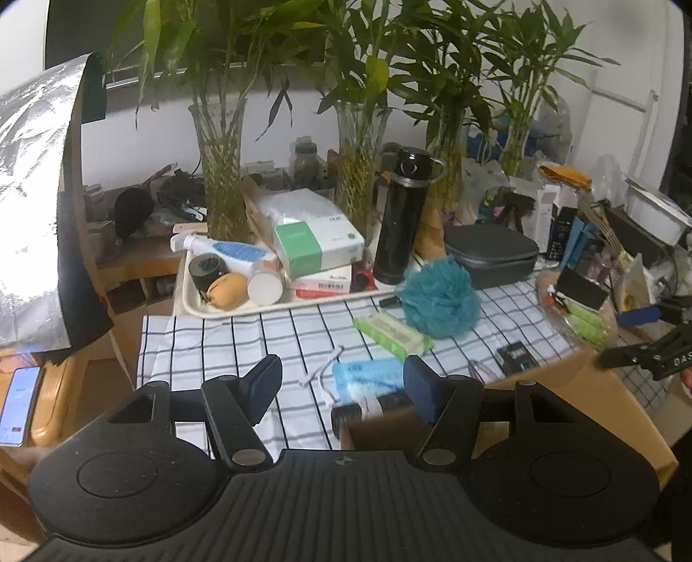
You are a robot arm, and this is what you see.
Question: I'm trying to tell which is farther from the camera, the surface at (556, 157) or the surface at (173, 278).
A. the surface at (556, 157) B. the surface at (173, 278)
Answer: A

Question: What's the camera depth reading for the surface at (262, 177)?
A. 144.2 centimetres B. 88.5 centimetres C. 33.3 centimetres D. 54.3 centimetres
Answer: B

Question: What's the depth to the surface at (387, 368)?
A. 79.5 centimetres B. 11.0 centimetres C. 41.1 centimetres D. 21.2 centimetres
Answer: C

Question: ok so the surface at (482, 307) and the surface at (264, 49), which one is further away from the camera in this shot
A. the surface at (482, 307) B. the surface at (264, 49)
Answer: A

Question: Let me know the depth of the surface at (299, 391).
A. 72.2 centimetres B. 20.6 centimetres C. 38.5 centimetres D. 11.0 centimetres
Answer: C

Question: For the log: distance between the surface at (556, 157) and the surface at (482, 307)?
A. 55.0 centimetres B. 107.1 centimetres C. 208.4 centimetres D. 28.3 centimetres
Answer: B

